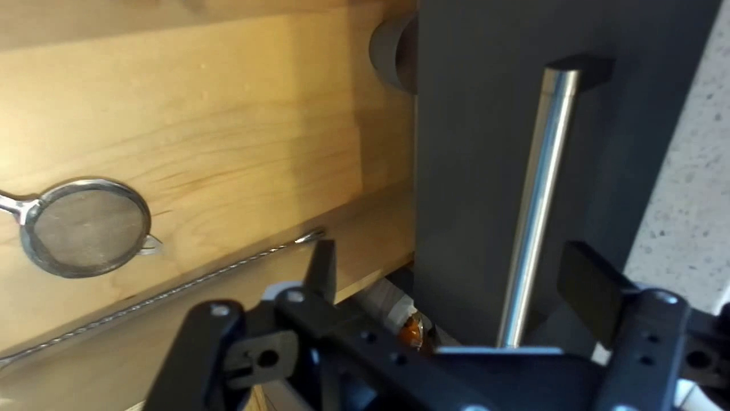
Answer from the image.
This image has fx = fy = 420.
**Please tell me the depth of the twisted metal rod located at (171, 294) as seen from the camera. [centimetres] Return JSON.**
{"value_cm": 35.4}

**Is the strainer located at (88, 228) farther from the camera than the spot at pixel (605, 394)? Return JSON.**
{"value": true}

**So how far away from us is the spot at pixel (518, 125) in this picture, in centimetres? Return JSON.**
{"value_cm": 22.6}

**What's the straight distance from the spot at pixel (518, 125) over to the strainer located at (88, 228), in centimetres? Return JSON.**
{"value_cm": 29.1}

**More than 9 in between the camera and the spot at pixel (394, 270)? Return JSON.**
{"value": true}

